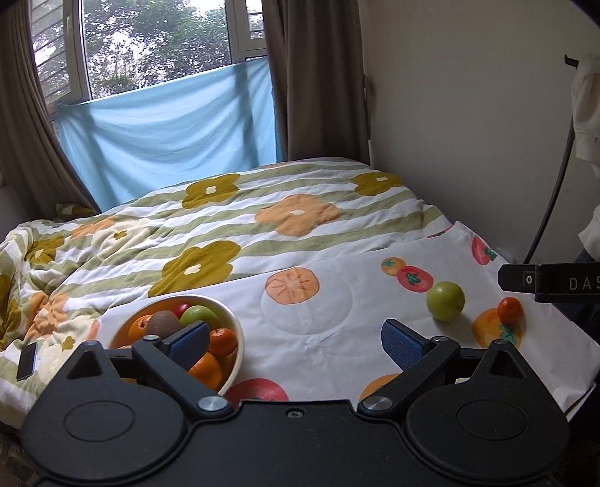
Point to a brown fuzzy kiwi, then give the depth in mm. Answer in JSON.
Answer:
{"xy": [161, 323], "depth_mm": 286}

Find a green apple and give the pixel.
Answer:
(198,315)

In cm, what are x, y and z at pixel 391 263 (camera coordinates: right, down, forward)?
(16.0, 0.5, 45.1)

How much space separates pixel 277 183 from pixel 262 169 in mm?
184

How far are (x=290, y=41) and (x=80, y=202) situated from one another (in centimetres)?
148.9

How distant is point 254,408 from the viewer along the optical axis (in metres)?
0.061

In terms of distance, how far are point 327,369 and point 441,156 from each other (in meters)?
1.045

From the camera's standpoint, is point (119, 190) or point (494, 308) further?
point (119, 190)

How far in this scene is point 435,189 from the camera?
109.0cm

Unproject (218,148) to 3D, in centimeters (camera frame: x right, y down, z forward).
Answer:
(-44.5, -65.1, 149.1)

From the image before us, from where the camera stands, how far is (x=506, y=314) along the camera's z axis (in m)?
0.306

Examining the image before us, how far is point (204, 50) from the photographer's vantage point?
45.89 inches

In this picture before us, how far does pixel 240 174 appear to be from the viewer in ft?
4.108

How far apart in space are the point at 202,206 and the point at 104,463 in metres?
1.142

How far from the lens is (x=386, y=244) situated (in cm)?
77.7

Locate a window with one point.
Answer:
(157,41)

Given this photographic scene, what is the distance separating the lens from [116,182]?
1.377 m

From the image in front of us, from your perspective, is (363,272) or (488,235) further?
(488,235)

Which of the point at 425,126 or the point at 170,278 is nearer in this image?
the point at 170,278

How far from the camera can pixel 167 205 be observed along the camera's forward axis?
3.742 feet
